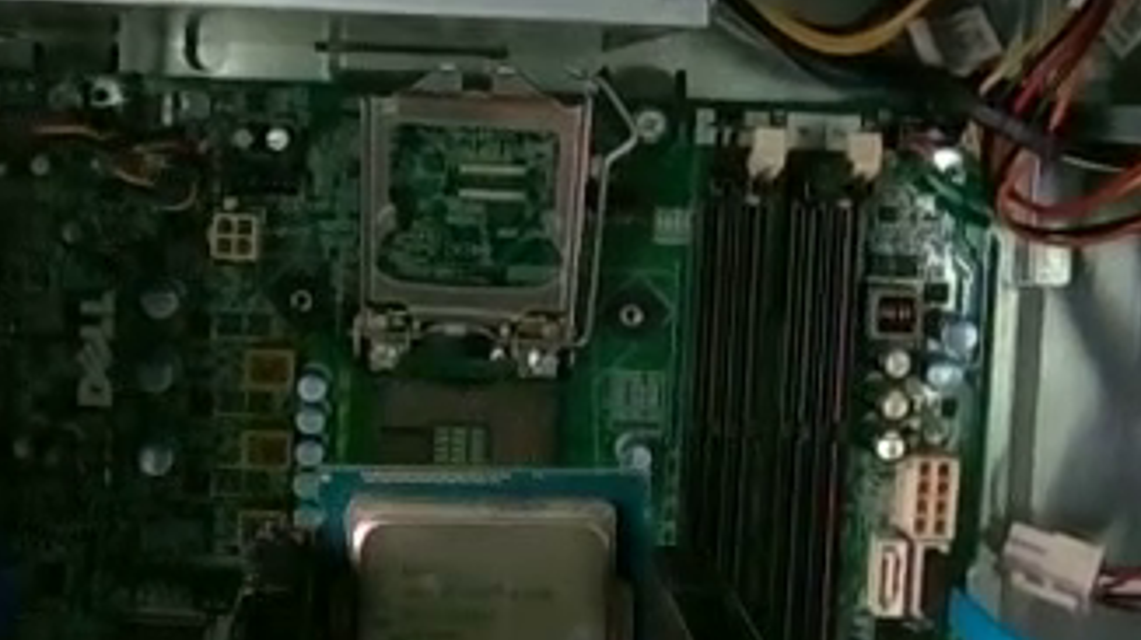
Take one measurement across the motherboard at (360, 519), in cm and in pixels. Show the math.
Real span ≈ 22.1 cm
Edge pixels: (1, 519), (971, 519)
Span in the image = 971 - 1 = 970 px
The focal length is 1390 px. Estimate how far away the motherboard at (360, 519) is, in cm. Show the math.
Distance from the camera = focal length * real span / span in the image = 1390 * 22.1 / 970 = 31.7 cm
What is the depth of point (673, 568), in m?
0.146
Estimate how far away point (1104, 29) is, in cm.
28.1
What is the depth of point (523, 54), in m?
0.313
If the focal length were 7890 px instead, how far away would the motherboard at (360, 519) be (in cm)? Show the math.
Distance from the camera = focal length * real span / span in the image = 7890 * 22.1 / 970 = 179.8 cm
